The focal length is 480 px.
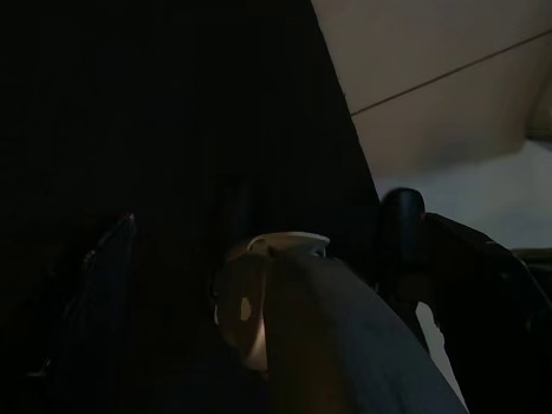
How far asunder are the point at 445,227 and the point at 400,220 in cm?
61.3

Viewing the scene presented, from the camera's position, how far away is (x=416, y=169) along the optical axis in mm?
714

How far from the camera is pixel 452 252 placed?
98 mm

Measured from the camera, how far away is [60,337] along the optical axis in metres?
0.069

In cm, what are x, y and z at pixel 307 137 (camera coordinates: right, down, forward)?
(4.4, -9.8, 67.0)

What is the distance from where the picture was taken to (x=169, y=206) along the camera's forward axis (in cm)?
65.4

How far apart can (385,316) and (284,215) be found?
439mm

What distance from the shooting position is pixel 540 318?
0.248 feet

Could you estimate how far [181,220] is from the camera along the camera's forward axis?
0.659 metres

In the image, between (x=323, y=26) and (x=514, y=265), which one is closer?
(x=514, y=265)

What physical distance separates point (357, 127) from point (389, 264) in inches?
8.09

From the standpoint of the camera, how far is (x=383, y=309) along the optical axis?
25.3 cm

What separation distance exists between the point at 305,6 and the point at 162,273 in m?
0.422

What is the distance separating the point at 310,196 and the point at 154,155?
22.8 cm

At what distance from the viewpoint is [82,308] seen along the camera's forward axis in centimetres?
7.6

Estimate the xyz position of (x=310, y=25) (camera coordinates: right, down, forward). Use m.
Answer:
(0.047, -0.251, 0.648)

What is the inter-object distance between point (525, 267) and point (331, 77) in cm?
61.2

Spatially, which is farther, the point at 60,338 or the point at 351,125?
the point at 351,125

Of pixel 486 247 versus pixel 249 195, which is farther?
pixel 249 195

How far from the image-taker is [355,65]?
0.666m

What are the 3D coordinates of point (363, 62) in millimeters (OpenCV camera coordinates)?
(123, -205, 668)
